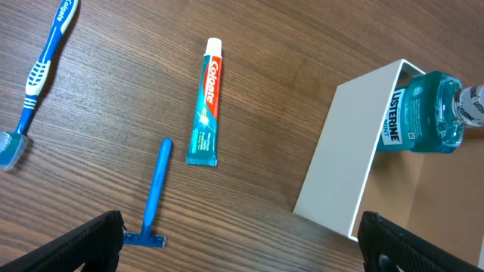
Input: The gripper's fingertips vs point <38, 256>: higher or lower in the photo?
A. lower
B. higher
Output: B
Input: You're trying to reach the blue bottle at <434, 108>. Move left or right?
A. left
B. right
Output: B
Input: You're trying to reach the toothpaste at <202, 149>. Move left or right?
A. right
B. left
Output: B
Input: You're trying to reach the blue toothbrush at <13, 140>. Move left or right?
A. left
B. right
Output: A
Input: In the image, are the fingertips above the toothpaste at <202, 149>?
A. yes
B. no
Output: B
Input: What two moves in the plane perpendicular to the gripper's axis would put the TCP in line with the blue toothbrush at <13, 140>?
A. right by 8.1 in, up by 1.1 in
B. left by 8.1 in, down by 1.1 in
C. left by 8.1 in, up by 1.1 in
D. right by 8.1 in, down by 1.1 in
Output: B
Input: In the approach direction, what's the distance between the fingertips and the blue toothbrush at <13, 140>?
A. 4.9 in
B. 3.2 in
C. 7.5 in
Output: A
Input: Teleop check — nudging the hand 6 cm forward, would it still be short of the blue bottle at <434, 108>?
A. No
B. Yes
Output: B
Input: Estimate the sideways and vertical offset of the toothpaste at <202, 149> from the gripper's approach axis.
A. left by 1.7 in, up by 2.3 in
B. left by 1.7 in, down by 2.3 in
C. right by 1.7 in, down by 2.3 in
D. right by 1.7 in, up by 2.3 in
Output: B
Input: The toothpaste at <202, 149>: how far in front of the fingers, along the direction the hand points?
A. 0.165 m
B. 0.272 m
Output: A
